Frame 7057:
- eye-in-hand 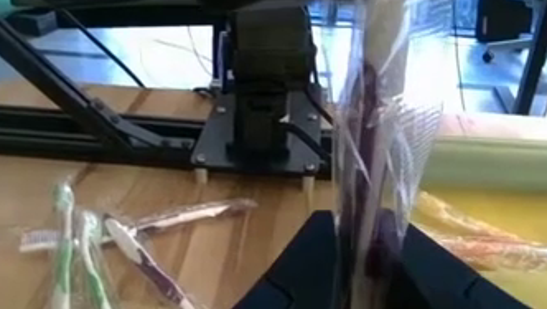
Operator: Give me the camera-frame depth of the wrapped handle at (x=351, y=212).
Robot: approx. 86 mm
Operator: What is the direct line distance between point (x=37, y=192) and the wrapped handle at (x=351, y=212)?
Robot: approx. 478 mm
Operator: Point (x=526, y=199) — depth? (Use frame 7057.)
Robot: approx. 511 mm
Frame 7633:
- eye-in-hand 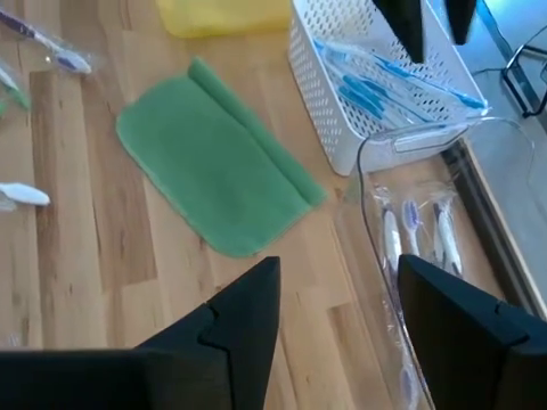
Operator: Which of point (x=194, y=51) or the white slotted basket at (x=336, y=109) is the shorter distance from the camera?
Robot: the white slotted basket at (x=336, y=109)
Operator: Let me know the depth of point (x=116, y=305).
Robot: approx. 310 mm
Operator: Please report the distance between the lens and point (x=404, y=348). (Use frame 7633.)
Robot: approx. 316 mm
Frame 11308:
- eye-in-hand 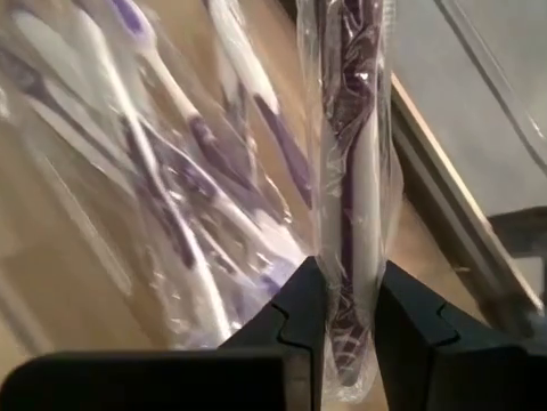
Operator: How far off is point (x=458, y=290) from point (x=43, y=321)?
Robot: approx. 193 mm
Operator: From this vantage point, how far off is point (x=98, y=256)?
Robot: approx. 159 mm
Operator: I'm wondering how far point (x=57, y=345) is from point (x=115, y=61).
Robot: approx. 112 mm
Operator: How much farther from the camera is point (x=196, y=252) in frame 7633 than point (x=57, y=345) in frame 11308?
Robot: 184 mm
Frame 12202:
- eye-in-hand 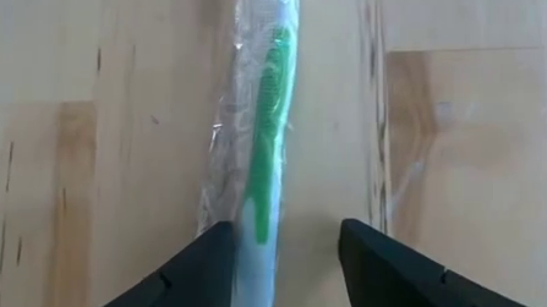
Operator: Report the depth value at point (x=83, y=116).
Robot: approx. 111 mm
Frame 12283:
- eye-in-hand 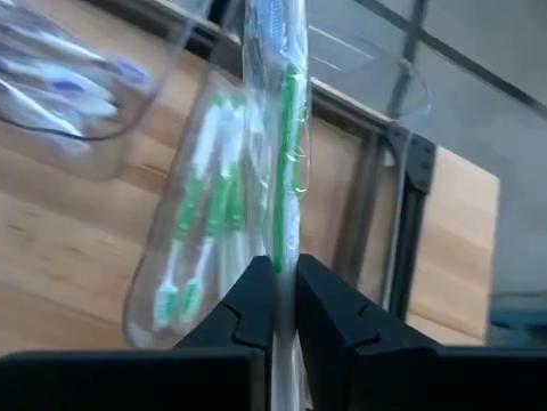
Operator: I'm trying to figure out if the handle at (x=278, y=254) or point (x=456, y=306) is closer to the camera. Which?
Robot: the handle at (x=278, y=254)
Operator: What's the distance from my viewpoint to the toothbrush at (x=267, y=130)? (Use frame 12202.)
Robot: approx. 99 mm
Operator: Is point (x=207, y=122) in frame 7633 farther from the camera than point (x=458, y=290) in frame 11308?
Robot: yes
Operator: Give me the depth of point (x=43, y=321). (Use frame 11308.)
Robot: approx. 150 mm
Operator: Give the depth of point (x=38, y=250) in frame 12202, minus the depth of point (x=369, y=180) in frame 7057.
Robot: 22 mm
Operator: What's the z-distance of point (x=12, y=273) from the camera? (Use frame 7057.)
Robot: approx. 417 mm
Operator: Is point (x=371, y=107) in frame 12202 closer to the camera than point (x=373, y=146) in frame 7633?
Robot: yes
